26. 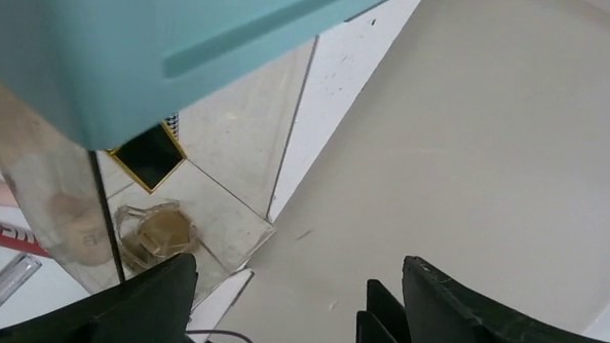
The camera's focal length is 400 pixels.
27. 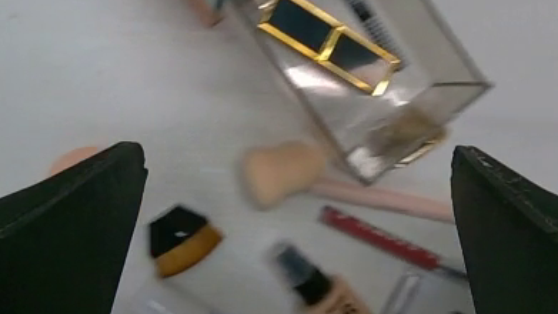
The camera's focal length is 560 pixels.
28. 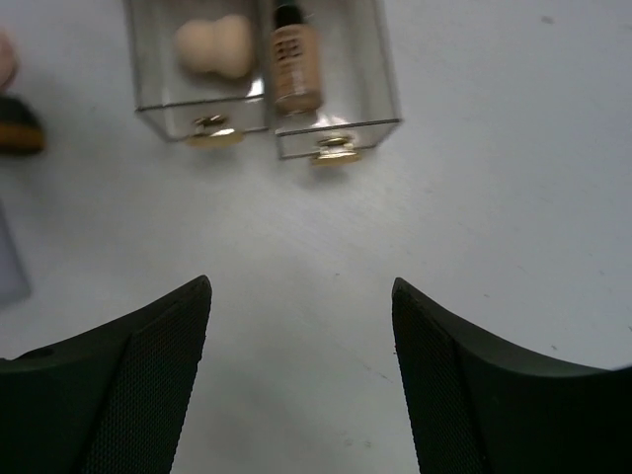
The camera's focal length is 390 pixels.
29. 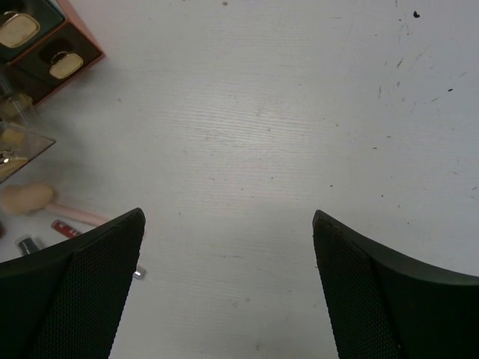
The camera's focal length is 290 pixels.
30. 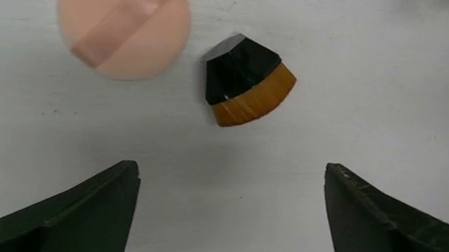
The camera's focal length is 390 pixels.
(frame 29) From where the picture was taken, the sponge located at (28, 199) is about 0.351m away.
